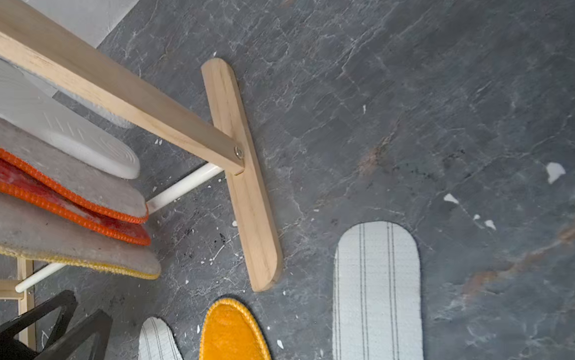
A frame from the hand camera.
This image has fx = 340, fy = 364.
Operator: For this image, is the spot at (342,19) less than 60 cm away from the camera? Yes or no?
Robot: yes
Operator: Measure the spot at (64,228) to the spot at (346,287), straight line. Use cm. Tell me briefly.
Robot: About 21.9 cm apart.
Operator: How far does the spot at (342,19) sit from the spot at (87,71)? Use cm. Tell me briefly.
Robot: Around 21.7 cm.
